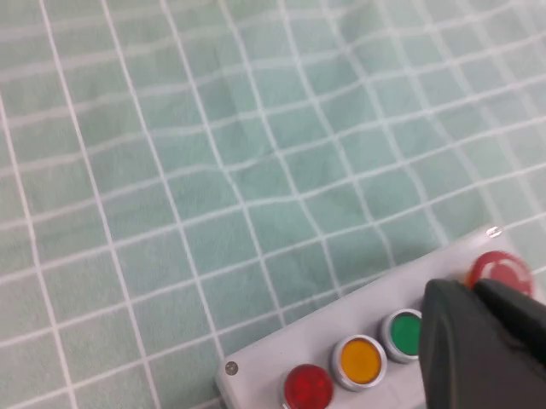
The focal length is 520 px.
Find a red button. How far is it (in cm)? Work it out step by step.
Pixel: (308, 383)
Edge pixels: (284, 386), (333, 386)
Span in the image = 333 - 284 = 49 px
Physical span ≈ 2.5 cm
Depth = focal length · physical span / span in the image = 520 · 2.5 / 49 = 26.5 cm
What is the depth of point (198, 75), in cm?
42.1
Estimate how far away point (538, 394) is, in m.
0.073
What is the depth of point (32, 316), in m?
0.336
